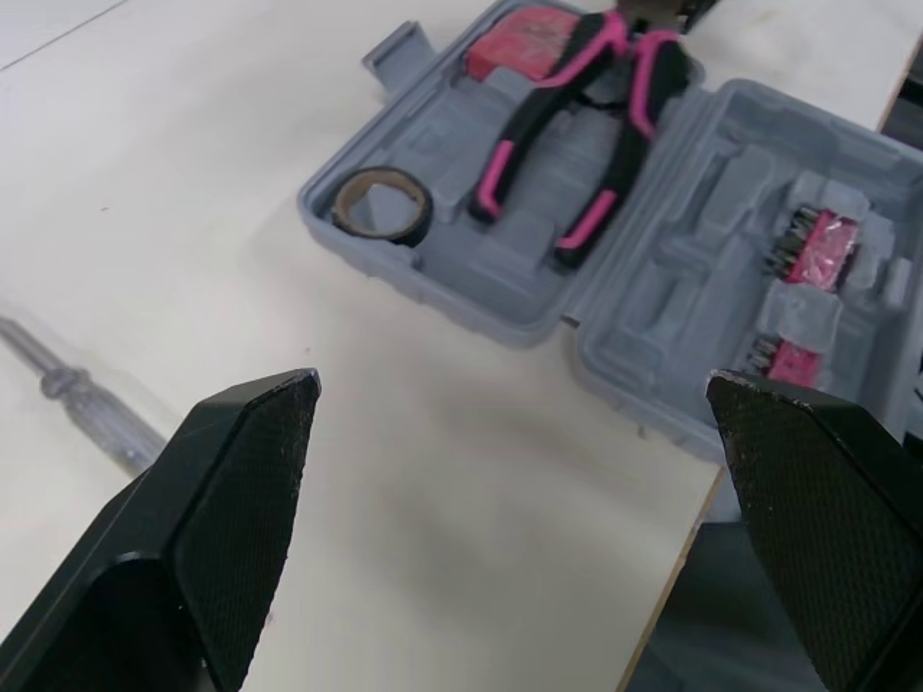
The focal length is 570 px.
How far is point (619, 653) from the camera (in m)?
0.182
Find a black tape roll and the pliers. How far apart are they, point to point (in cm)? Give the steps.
Black tape roll: pixel (354, 188), depth ≈ 24.9 cm
Pliers: pixel (597, 43), depth ≈ 23.2 cm
Offset across the image ≈ 11.7 cm
Depth offset = 24.9 - 23.2 = 1.7 cm
Straight-line distance = √(offset across the image² + depth offset²) = √(11.7² + 1.7²) = 11.8 cm
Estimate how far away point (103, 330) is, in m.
0.222
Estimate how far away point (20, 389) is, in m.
0.207
